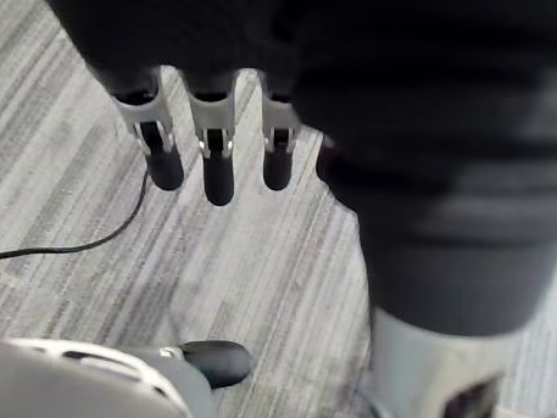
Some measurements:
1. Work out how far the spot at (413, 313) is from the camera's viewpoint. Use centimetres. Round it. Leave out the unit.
7
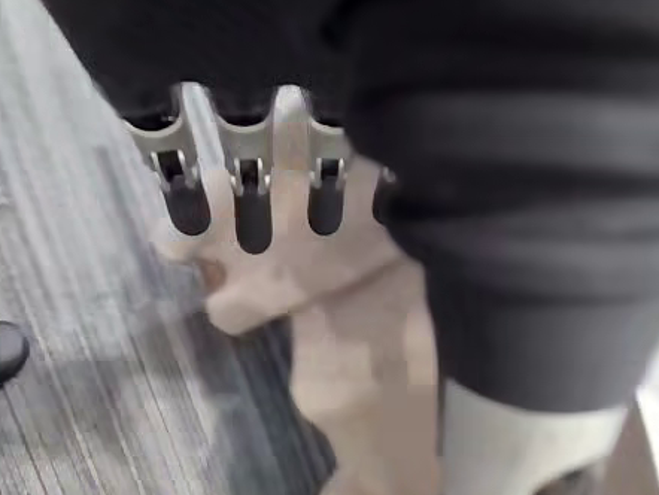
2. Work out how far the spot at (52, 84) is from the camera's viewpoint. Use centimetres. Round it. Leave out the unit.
57
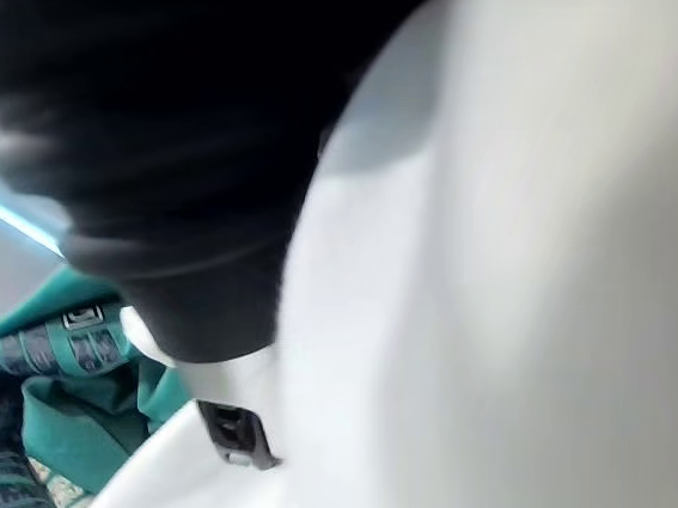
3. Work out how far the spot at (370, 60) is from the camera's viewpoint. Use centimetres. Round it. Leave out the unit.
6
